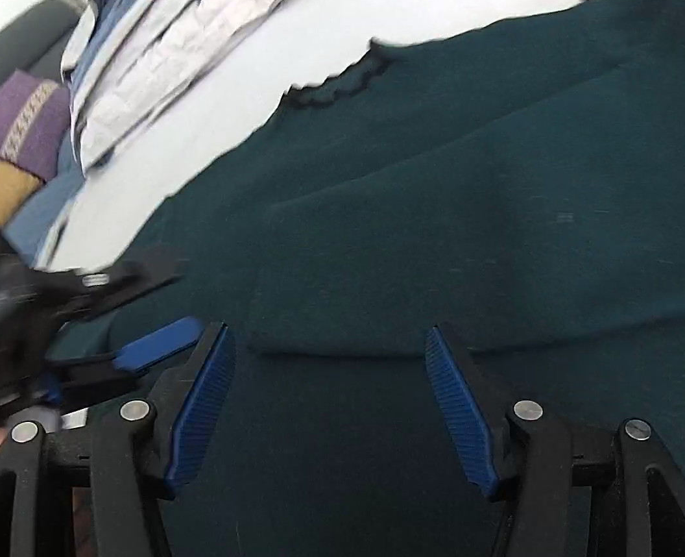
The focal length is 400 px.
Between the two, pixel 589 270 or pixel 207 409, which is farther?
pixel 589 270

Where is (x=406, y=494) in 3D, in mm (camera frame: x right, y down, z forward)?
(26, 87, 144)

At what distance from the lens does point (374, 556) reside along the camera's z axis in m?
0.136

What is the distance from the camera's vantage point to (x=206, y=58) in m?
0.662

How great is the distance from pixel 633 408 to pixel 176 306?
0.953ft

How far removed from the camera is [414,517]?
137 millimetres

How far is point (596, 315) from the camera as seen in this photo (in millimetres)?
128

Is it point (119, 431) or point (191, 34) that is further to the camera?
point (191, 34)

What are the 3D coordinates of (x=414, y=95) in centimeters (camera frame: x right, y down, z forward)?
(5.1, -12.6, 25.7)

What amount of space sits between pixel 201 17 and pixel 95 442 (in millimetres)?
808

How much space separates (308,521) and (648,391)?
14.7 cm

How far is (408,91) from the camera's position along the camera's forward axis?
0.263m

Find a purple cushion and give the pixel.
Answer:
(21,121)

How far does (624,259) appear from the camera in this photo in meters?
0.126

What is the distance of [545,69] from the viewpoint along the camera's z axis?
196 mm

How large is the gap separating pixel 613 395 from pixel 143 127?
907 millimetres

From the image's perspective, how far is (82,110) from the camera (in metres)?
0.751

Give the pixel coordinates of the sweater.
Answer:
[534, 213]

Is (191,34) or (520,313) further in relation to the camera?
(191,34)
